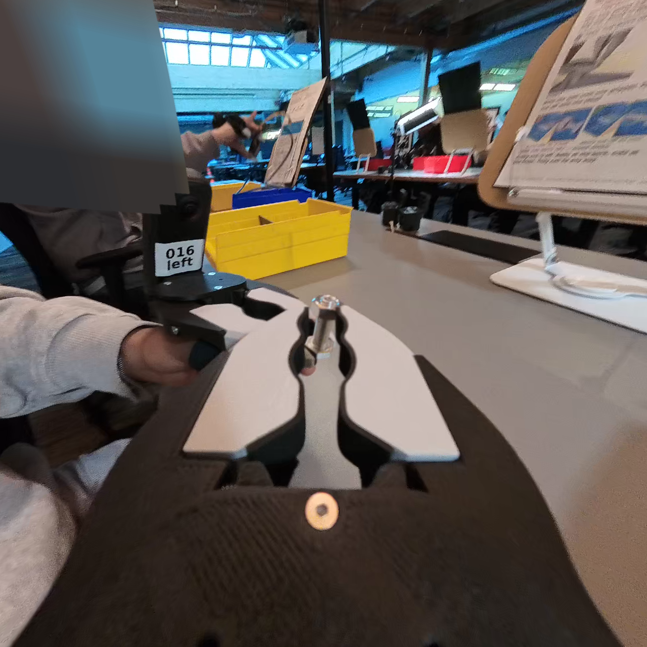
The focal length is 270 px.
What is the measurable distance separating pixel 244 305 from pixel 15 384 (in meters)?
0.250

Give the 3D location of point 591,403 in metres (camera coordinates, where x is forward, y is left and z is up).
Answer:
(0.244, -0.241, -0.072)

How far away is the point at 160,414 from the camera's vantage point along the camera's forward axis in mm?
72

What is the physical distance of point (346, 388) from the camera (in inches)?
3.25

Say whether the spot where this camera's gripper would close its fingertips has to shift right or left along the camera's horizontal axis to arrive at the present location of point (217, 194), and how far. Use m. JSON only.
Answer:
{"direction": "left", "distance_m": 0.464}

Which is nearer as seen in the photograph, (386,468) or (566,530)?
(386,468)

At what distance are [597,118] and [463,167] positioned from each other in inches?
76.99

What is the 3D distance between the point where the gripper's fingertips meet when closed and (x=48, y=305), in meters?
0.301

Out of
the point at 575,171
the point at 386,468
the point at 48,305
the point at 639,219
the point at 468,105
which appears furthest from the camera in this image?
the point at 468,105

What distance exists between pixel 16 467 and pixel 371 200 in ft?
11.166

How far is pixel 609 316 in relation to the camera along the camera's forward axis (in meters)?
0.349

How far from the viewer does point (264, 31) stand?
4.896 m

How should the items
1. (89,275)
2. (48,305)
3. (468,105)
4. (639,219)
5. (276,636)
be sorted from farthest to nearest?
1. (468,105)
2. (89,275)
3. (639,219)
4. (48,305)
5. (276,636)

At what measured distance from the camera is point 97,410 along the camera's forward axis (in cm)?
106.2

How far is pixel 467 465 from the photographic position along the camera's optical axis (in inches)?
2.47

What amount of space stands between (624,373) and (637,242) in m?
2.391

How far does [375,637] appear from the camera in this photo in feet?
0.123

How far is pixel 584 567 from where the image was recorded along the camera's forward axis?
0.500 ft

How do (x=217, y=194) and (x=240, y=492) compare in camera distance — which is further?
(x=217, y=194)

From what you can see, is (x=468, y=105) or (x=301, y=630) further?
(x=468, y=105)

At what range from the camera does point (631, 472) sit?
193 millimetres

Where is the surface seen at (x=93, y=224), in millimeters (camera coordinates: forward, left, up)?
(822, 695, 298)

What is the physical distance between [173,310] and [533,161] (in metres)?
0.475

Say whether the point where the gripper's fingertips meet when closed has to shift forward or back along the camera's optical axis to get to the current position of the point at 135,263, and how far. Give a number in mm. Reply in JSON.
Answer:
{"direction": "forward", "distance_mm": 817}

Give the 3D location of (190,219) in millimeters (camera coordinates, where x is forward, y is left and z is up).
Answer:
(212, 104, 81)

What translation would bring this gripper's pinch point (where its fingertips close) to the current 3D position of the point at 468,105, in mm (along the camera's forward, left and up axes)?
(1519, -890, 1327)

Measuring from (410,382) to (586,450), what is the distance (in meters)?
0.228
